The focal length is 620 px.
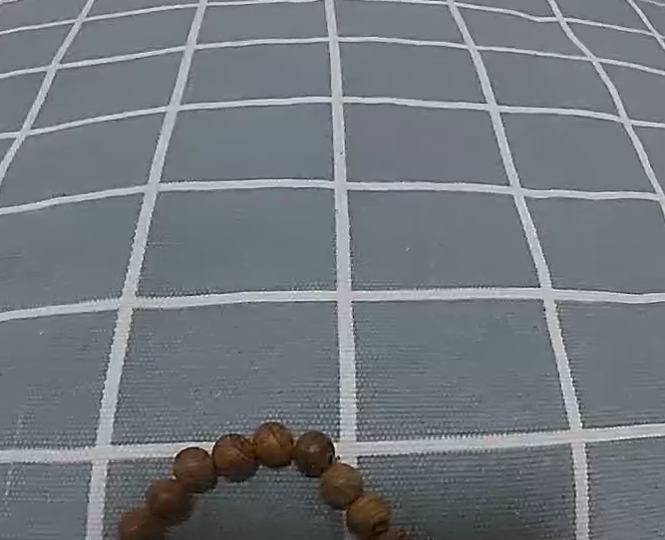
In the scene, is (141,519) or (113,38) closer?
(141,519)

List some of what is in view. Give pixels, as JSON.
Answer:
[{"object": "brown wooden bead bracelet", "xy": [156, 506]}]

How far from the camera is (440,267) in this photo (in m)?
0.15

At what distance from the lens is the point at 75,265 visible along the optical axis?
0.14 m

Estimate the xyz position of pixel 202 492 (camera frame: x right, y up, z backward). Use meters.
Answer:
(-0.024, -0.042, -0.108)

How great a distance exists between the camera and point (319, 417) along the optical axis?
4.76 inches

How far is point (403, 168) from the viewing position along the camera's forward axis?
0.17 m

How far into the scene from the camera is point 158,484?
0.348 ft

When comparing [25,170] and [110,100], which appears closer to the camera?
[25,170]

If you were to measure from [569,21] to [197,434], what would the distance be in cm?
22.6

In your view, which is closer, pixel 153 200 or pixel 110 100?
pixel 153 200

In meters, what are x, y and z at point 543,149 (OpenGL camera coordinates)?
(0.064, 0.038, -0.178)

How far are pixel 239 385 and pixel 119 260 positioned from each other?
0.05 m

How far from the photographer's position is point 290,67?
0.20 m

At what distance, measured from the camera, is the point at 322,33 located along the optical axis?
212 millimetres

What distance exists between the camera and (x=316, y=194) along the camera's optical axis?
0.16m

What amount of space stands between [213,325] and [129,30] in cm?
14.2

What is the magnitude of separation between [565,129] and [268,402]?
0.432 feet
